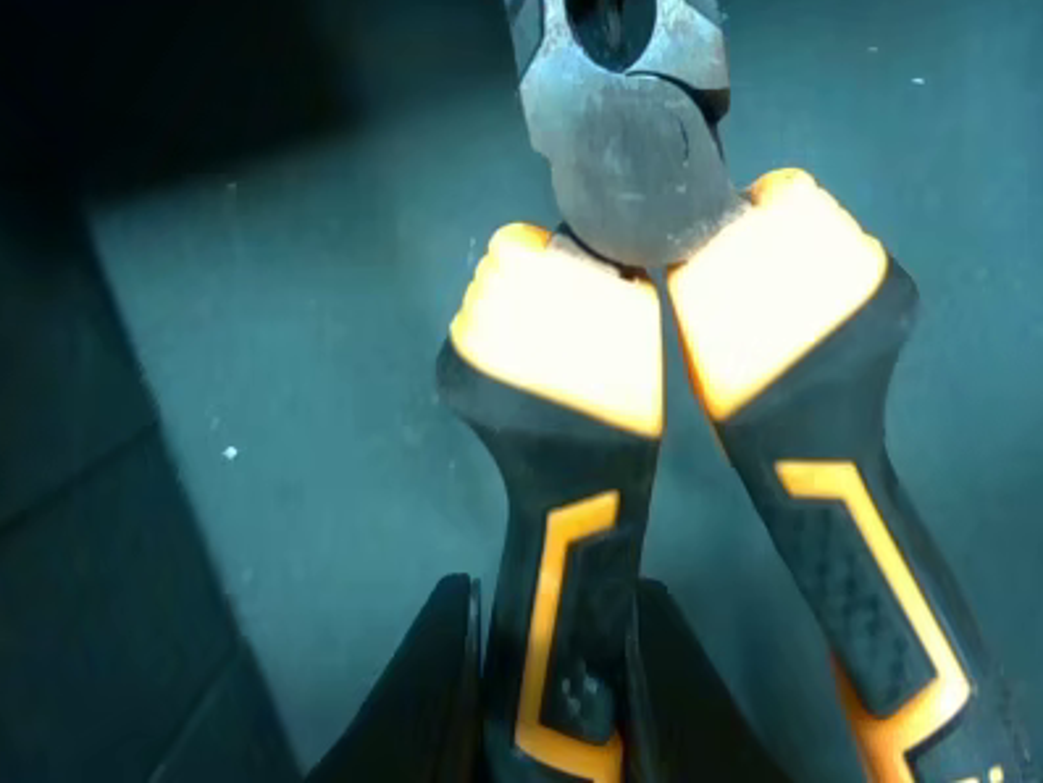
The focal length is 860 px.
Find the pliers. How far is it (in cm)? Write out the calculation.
Position in the image: (792, 295)
Endpoints: (444, 346), (916, 289)
Apparent size = √((916 − 444)² + (346 − 289)²) = 475 px
Actual size ≈ 3.9 cm
Depth = focal length × actual size / apparent size = 860 × 3.9 / 475 = 7.1 cm
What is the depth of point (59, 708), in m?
0.10
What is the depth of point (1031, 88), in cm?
14.8
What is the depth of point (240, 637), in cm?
15.4
